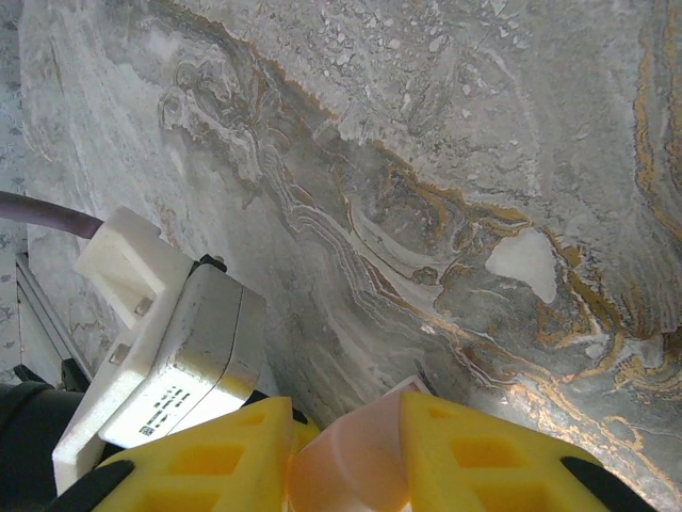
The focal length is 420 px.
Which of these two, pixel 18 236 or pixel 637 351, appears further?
pixel 18 236

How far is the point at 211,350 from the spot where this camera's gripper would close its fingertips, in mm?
36

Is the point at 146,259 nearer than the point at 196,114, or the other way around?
the point at 146,259

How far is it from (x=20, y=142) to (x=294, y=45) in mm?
516

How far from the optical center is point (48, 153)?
15.79 inches

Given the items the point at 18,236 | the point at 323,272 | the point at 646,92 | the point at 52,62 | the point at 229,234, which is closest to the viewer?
the point at 646,92

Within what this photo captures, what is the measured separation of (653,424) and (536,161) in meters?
0.07

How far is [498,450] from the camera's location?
0.234 feet

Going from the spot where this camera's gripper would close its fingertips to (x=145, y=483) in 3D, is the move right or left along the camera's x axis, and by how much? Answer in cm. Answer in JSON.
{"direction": "left", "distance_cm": 2.9}

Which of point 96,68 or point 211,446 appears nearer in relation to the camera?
point 211,446

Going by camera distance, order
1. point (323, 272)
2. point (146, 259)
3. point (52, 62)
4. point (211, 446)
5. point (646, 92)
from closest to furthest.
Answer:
point (211, 446) → point (646, 92) → point (146, 259) → point (323, 272) → point (52, 62)

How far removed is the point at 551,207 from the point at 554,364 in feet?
0.15

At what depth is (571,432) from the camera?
118mm

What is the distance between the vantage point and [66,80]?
342 millimetres

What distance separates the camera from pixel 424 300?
0.14 meters

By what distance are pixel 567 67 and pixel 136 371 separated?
0.429 feet

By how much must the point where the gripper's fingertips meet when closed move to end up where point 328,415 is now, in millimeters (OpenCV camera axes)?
(-7, 36, 93)

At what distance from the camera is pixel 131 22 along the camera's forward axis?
0.26m

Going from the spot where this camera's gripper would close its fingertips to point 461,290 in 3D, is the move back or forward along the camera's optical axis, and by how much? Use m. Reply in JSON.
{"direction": "forward", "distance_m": 0.041}

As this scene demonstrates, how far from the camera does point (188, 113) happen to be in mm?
227

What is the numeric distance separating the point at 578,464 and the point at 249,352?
0.08 metres

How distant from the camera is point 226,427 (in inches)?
2.97

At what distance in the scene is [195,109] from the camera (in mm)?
221

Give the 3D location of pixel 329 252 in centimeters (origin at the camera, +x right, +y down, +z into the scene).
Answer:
(-0.5, -0.2, 17.1)

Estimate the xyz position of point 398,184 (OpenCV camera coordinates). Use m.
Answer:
(0.019, -0.025, 0.145)

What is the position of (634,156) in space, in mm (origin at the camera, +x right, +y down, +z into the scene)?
(70, -24, 99)

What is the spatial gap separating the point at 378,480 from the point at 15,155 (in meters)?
0.62
